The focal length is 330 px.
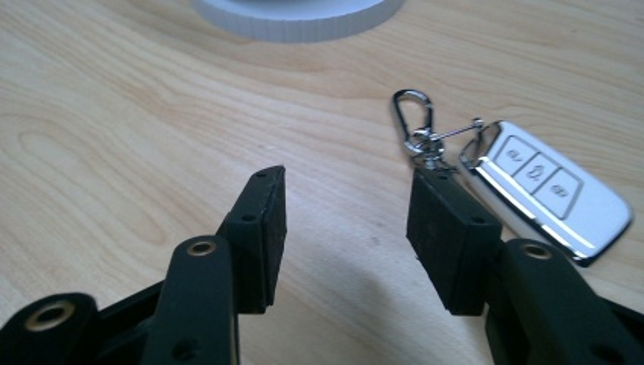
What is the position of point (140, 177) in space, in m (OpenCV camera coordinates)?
(-0.084, -0.002, 0.153)

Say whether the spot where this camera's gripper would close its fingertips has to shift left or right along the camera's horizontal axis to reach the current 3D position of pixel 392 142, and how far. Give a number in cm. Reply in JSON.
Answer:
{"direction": "right", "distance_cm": 2.7}

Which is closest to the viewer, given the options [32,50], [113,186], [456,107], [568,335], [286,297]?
[568,335]

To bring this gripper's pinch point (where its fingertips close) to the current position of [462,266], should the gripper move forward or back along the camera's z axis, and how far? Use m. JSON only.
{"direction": "back", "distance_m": 0.040}

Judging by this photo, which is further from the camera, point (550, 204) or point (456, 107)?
point (456, 107)

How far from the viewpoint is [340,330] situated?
11.9cm

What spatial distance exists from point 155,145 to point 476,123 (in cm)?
16.3

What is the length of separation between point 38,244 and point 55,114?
76 mm

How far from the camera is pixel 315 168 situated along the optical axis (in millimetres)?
157

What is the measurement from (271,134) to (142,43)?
11.5 centimetres

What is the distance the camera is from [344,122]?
172 mm

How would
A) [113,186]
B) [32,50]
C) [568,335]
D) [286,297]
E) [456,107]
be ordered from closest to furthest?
1. [568,335]
2. [286,297]
3. [113,186]
4. [456,107]
5. [32,50]

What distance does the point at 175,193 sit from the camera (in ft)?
0.486

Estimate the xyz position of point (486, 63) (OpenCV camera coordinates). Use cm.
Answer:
(10.1, -7.2, 20.0)

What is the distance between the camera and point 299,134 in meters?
0.168

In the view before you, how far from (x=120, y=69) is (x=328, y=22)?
127mm

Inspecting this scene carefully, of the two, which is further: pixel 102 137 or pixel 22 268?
pixel 102 137

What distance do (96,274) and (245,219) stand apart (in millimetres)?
94

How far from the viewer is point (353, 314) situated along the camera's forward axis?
12.2cm

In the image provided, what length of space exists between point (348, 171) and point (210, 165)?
0.215 feet

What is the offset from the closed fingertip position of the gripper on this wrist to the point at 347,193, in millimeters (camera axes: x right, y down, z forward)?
(3, -1, 37)

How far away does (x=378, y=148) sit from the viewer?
0.536 ft

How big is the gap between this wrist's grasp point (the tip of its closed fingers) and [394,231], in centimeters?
3.8

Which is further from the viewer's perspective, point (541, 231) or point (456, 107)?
point (456, 107)

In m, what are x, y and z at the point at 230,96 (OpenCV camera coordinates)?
(-0.050, -0.047, 0.182)

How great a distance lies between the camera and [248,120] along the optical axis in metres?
0.172

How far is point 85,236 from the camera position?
5.40 inches
